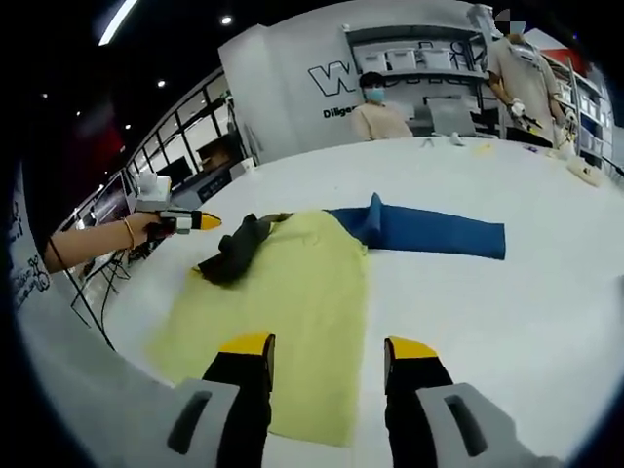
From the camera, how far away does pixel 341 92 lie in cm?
207.5

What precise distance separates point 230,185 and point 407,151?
86.5cm

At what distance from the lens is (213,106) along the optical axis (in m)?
2.859

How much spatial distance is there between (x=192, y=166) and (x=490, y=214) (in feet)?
16.525

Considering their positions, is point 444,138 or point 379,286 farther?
point 444,138

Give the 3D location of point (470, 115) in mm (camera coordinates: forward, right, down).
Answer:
(1297, 1414, -1235)

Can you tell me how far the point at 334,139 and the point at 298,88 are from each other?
89.1 cm

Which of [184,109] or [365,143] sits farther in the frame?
[184,109]

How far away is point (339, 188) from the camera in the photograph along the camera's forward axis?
1.710ft

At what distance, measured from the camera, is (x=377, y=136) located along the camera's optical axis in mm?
1354

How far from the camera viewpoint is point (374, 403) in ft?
0.454

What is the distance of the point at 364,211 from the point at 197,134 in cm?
454.4

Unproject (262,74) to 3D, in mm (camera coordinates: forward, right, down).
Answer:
(1893, -771, -2184)

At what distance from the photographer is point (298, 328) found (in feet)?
0.745

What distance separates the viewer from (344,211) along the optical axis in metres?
0.370

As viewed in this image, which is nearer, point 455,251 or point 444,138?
point 455,251

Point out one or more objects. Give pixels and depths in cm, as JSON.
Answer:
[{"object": "yellow-green template sheet", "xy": [292, 302], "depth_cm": 26.1}, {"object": "blue cloth", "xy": [429, 232], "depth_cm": 28.7}, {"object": "crumpled black garment", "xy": [234, 252], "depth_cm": 33.7}]

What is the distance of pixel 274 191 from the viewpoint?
65.2 cm
